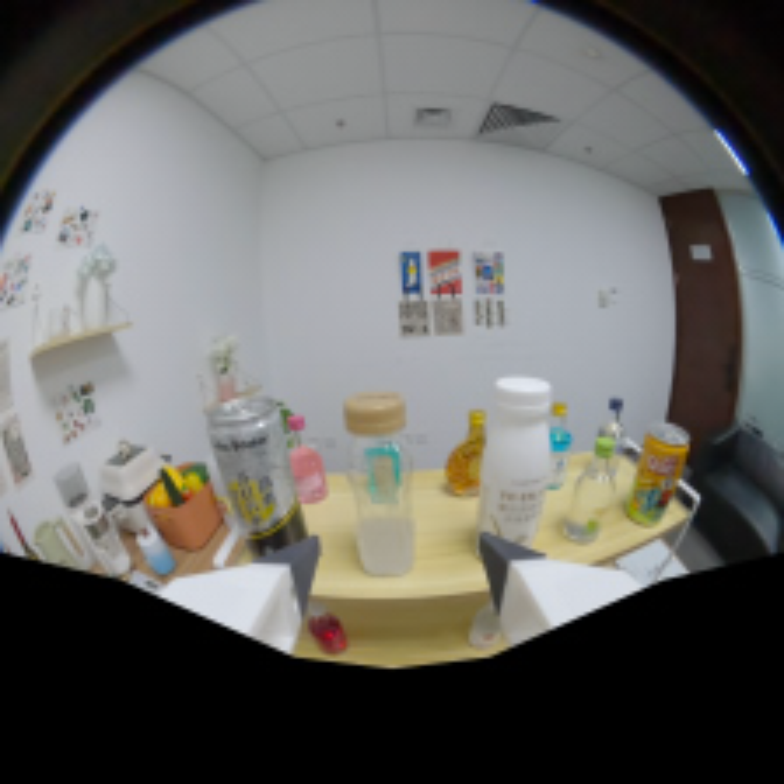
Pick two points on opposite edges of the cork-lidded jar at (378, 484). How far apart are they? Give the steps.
Actual size ~ 3.9 cm
Endpoints: (352, 486), (411, 482)
Apparent size = sqrt((411 - 352)**2 + (486 - 482)**2) = 59 px
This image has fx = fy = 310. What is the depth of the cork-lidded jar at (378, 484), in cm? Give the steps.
Distance from the camera = focal length * actual size / apparent size = 310 * 3.9 / 59 = 20.5 cm
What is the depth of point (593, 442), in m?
2.158
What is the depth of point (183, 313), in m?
1.083
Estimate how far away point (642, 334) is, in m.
1.889
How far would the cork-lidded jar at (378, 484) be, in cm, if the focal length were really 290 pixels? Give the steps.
Distance from the camera = focal length * actual size / apparent size = 290 * 3.9 / 59 = 19.2 cm
